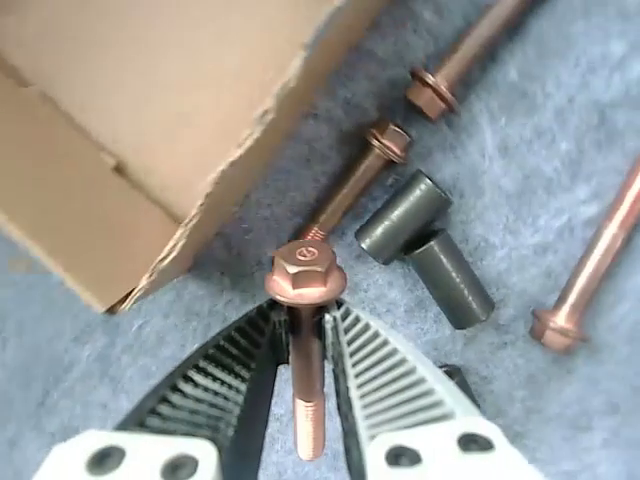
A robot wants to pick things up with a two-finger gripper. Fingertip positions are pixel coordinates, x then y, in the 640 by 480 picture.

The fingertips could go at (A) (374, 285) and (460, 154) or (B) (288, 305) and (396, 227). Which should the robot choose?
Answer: A

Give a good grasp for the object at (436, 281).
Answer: [[385, 297], [496, 198]]

